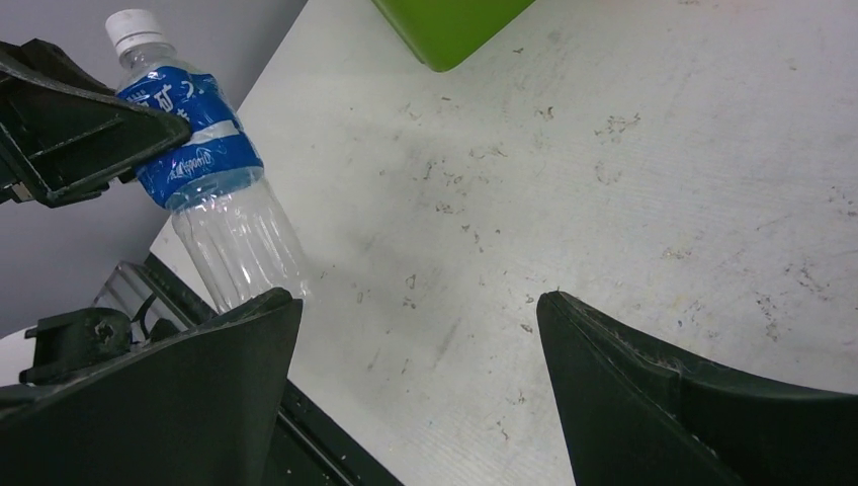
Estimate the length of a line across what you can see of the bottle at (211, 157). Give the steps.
Physical span ≈ 6.7 cm
Opposite edges: (148, 192), (246, 138)
Span in pixels = √((246 − 148)² + (192 − 138)²) = 112 px
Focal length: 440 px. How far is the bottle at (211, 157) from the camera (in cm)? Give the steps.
Depth = focal length × physical span / span in pixels = 440 × 6.7 / 112 = 26.3 cm
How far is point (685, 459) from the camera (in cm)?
6.8
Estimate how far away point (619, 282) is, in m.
0.329
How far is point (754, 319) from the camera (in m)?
0.281
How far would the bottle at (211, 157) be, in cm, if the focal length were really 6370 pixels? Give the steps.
Depth = focal length × physical span / span in pixels = 6370 × 6.7 / 112 = 381.1 cm
